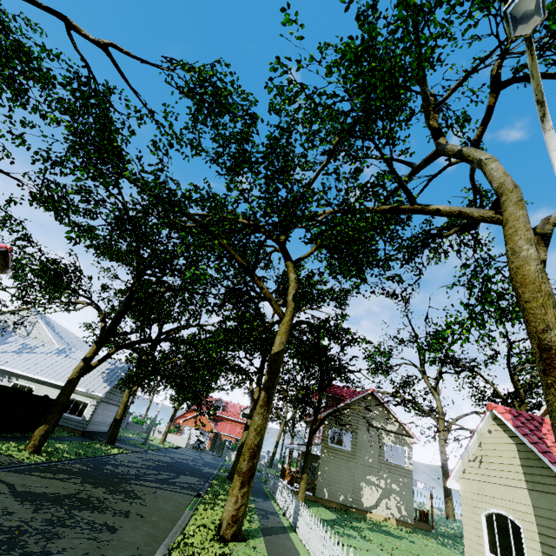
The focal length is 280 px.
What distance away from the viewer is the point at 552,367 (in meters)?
7.35

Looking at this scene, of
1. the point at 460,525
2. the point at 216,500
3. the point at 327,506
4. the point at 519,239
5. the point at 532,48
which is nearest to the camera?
the point at 532,48

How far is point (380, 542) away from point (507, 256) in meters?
15.3

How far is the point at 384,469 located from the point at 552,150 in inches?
1051

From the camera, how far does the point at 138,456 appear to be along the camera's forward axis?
21.7m

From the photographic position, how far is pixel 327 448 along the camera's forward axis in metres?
23.7

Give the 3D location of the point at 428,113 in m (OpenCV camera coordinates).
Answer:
(8.52, -9.31, 15.72)

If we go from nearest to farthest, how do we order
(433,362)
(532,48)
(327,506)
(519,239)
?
(532,48) < (519,239) < (433,362) < (327,506)

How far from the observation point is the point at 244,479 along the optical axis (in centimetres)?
984

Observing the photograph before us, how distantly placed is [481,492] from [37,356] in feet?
114

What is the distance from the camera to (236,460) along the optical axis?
2286 centimetres

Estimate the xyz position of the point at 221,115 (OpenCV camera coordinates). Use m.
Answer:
(-2.71, -7.75, 13.23)

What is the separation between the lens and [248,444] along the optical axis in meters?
10.4

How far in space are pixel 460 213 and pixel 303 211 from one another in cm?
680

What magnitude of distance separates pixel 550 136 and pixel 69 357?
35.2 meters

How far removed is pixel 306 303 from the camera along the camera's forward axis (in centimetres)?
2125

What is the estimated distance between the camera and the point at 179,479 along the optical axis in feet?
56.9

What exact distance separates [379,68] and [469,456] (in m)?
17.6

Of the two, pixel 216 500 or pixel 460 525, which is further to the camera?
pixel 460 525

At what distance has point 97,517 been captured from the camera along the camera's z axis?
27.0 feet

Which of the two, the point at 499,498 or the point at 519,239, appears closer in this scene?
the point at 519,239

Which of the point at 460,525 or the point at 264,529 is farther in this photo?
the point at 460,525

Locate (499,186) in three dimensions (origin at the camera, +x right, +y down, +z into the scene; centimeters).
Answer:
(881, -365, 1108)
